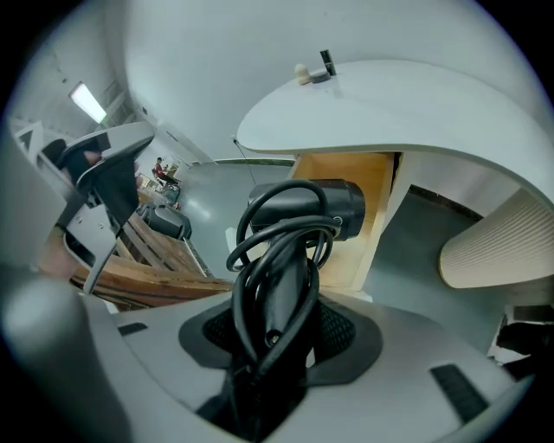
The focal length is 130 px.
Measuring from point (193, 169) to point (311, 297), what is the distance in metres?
4.424

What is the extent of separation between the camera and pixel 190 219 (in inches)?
77.94

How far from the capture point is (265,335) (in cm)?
6.7

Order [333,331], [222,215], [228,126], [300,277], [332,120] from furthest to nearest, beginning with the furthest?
[222,215] > [228,126] > [332,120] > [300,277] > [333,331]

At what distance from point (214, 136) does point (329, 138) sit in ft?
6.264

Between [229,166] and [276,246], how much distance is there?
90.63 inches

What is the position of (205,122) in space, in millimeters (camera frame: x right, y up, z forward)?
(-869, 1197, 1203)

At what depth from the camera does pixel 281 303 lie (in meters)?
0.078

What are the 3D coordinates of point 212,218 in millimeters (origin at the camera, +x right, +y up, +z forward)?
(-888, 61, 1641)

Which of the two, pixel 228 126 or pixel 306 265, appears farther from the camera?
pixel 228 126

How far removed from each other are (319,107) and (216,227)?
159.6 centimetres

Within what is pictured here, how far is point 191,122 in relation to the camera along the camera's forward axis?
1.311 meters

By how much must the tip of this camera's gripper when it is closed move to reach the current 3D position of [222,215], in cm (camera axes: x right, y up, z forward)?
(-69.0, 15.3, 144.6)

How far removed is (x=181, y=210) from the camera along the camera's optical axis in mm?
2417

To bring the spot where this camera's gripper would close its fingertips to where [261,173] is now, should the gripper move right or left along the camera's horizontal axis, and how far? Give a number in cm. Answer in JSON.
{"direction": "left", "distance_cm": 19.3}

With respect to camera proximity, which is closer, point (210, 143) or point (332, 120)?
point (332, 120)

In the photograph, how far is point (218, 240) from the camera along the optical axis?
4.613 ft

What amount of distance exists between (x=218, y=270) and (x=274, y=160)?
51.29 inches

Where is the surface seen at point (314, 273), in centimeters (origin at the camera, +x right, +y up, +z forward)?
(2.8, -3.9, 9.5)

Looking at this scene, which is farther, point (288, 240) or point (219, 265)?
point (219, 265)

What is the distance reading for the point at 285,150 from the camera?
15.8cm

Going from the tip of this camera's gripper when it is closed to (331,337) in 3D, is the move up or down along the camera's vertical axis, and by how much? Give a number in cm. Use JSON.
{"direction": "down", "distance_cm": 1.8}

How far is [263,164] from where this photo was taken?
153.1 cm

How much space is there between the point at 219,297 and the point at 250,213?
65 mm

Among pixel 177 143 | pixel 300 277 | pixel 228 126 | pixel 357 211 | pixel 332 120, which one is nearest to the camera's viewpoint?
pixel 300 277

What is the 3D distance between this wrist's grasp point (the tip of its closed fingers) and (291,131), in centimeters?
19.9

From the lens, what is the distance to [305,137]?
150 millimetres
